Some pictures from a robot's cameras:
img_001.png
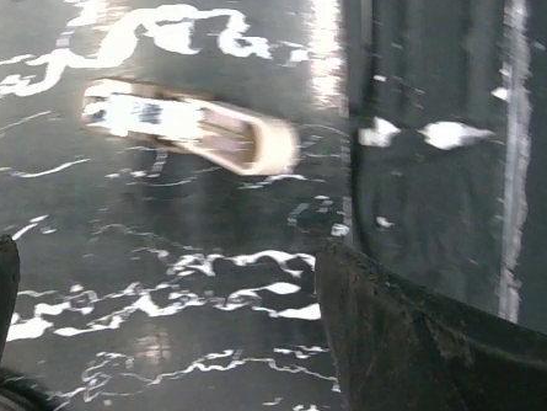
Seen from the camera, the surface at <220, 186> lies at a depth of twenty-seven centimetres.
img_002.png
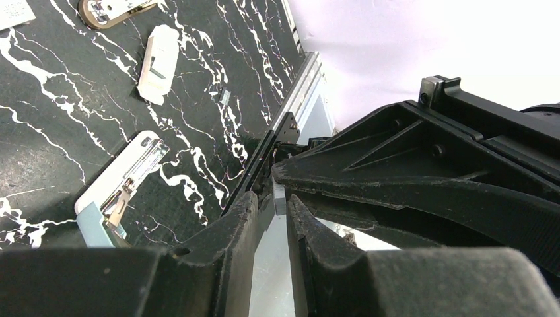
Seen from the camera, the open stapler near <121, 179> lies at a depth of twenty-six centimetres.
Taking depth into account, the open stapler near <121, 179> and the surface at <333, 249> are twenty-five centimetres apart.
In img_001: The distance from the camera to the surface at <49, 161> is twenty-six centimetres.
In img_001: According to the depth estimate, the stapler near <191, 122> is twenty-four centimetres from the camera.
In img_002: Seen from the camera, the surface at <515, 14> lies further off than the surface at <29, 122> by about twenty-five centimetres.
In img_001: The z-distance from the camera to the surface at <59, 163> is twenty-six centimetres.
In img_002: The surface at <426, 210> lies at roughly twelve centimetres from the camera.
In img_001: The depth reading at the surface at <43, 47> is twenty-four centimetres.
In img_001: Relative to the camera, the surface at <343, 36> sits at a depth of twenty-six centimetres.
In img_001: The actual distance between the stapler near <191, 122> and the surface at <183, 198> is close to five centimetres.
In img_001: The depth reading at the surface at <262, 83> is twenty-six centimetres.
